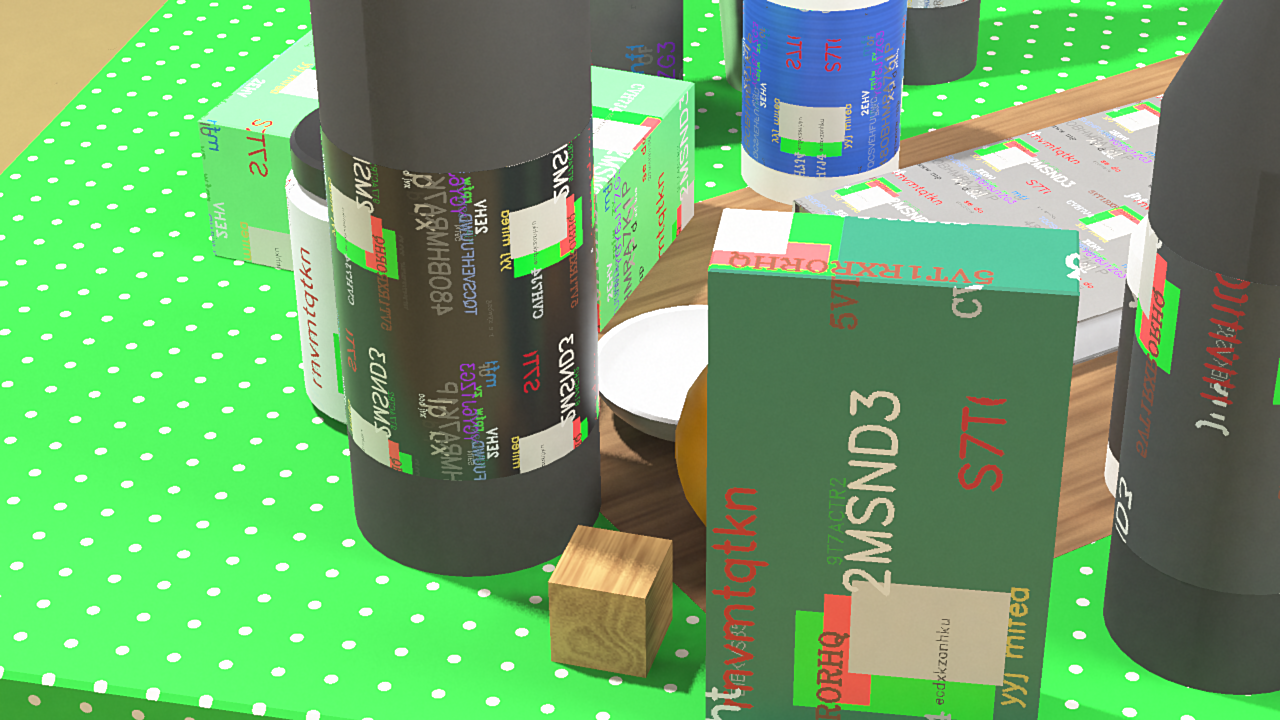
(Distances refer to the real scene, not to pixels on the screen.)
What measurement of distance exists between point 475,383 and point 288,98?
26.1 centimetres

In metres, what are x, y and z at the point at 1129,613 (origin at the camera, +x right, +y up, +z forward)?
(0.158, -0.082, 0.778)

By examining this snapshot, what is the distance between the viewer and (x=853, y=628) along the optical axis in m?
0.723

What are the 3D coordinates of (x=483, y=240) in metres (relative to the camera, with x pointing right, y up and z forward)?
(-0.049, 0.037, 0.757)

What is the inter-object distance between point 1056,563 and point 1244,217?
18.5 cm

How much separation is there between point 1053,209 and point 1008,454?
0.339 m

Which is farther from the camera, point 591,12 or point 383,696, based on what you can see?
point 591,12

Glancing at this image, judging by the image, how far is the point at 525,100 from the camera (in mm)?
738

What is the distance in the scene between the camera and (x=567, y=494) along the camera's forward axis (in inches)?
32.49

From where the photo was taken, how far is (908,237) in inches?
26.74

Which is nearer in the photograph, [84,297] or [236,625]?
[236,625]

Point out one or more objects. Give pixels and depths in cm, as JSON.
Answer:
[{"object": "block", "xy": [611, 601], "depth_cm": 76.6}]

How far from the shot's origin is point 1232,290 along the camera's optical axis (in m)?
0.696

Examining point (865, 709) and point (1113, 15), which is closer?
point (865, 709)

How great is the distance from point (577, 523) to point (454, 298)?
0.110 meters

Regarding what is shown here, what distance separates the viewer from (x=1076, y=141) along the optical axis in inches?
41.54

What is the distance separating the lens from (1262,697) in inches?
30.20

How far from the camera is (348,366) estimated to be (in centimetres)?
80.8
